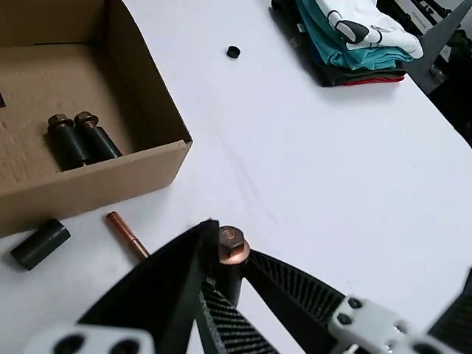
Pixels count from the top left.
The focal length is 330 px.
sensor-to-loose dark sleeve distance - 22.6 cm
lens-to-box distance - 23.6 cm
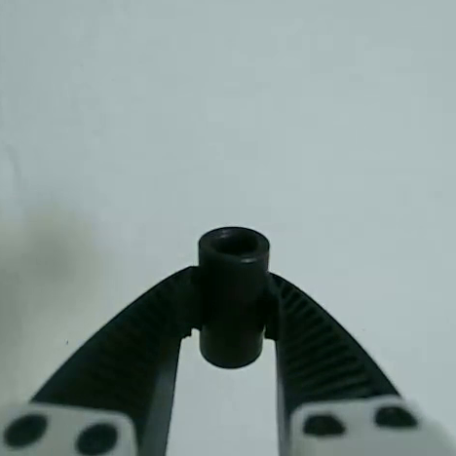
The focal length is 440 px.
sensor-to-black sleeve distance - 11.9 cm
